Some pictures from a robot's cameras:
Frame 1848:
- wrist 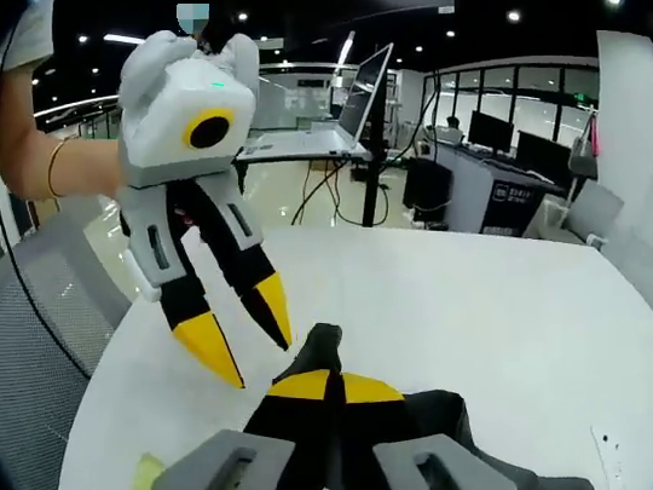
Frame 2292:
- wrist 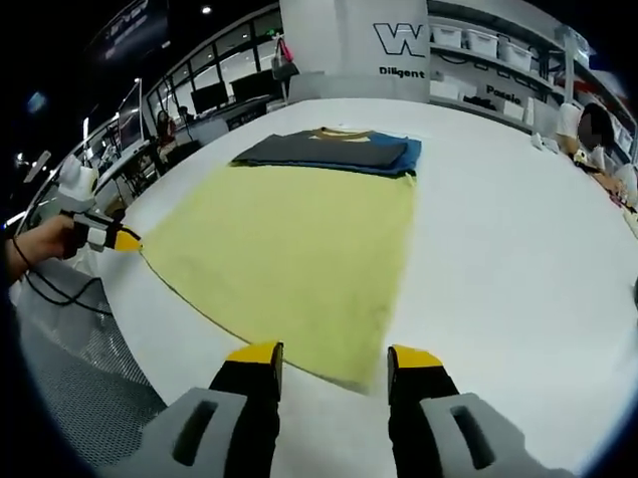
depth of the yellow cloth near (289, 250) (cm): 19.5
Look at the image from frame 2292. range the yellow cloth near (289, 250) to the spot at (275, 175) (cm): 16.7
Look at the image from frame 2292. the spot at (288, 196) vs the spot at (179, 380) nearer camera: spot at (179, 380)
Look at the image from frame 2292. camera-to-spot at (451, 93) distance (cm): 130.9
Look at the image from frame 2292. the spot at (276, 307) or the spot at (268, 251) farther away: spot at (268, 251)
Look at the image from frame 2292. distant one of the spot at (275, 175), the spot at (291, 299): spot at (275, 175)
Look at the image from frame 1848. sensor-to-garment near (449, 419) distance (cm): 15.5
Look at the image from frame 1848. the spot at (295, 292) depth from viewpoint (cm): 31.8
